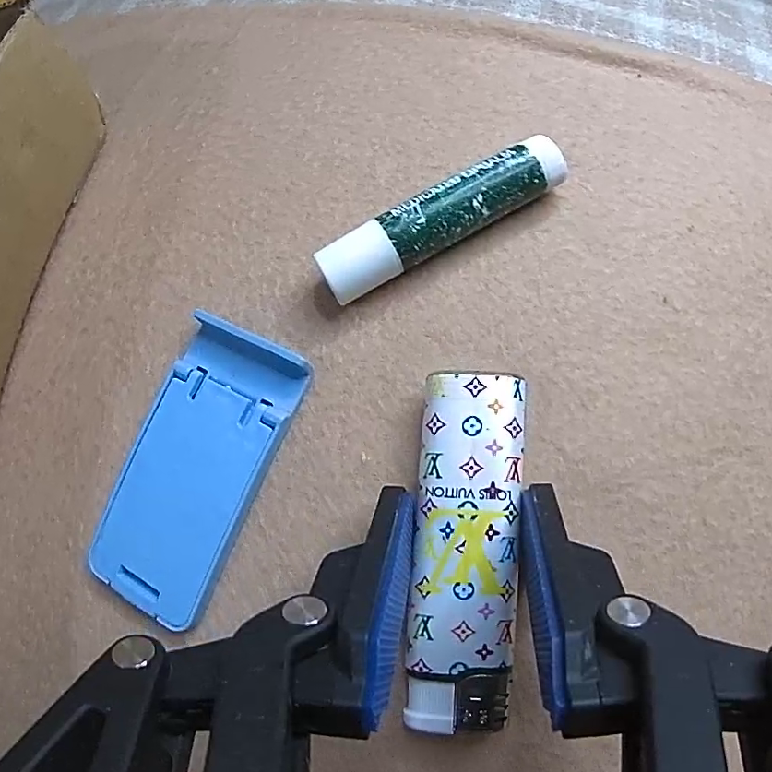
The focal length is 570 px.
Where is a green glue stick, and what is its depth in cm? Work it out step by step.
Pixel: (439, 217)
Endpoints: (427, 188), (457, 242)
Size in pixels = sqrt((457 - 427)^2 + (242 - 188)^2) = 62 px
Actual size ≈ 1.6 cm
Depth = focal length * actual size / size in pixels = 570 * 1.6 / 62 = 14.7 cm
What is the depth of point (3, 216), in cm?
12.3
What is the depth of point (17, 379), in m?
0.14
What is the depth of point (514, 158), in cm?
14.3
